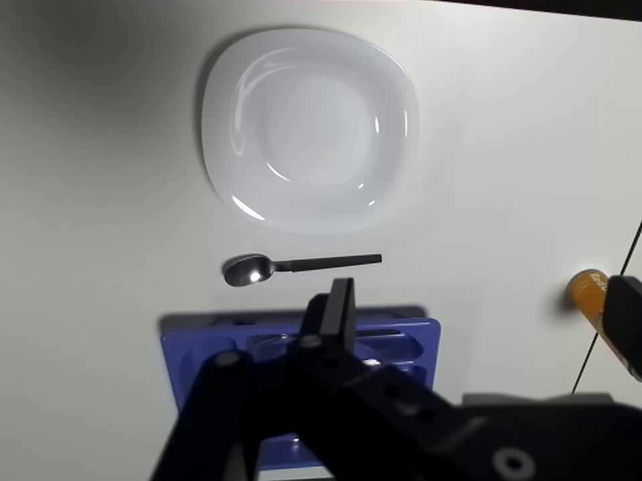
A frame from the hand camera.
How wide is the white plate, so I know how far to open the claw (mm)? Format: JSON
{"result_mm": 224}

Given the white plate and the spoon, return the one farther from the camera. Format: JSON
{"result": "spoon"}

